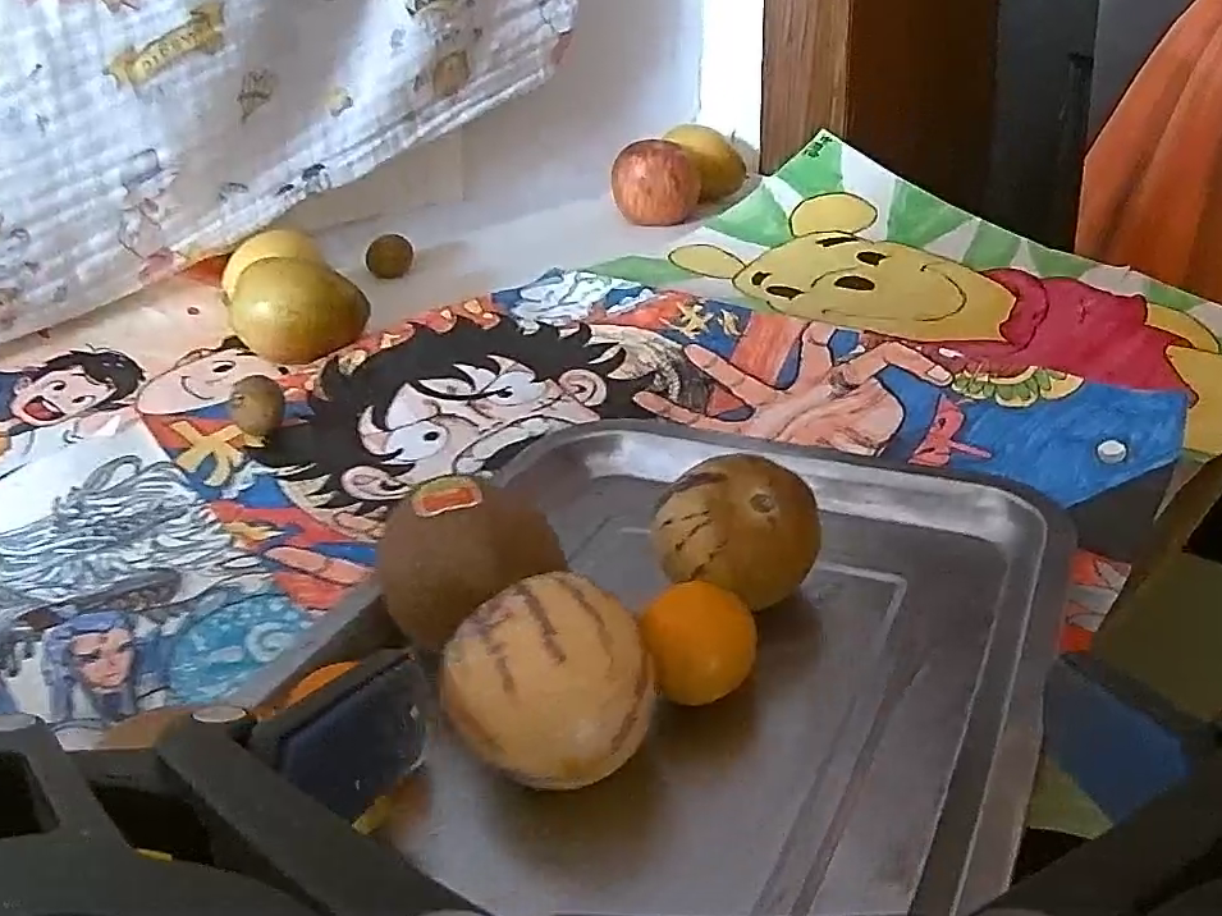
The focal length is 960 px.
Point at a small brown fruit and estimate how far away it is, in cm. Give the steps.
Location: (740, 526)
Edges: (662, 498), (817, 555)
Apparent span = √((817 - 662)² + (555 - 498)²) = 165 px
Real span ≈ 4.8 cm
Distance from the camera = focal length × real span / apparent span = 960 × 4.8 / 165 = 27.9 cm
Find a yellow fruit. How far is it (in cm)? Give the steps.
Location: (698, 630)
Edges: (685, 583), (718, 698)
Apparent span = √((718 - 685)² + (698 - 583)²) = 120 px
Real span ≈ 3.2 cm
Distance from the camera = focal length × real span / apparent span = 960 × 3.2 / 120 = 25.6 cm
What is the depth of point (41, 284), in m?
0.41
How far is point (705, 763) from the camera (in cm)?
23.3
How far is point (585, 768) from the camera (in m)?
0.21
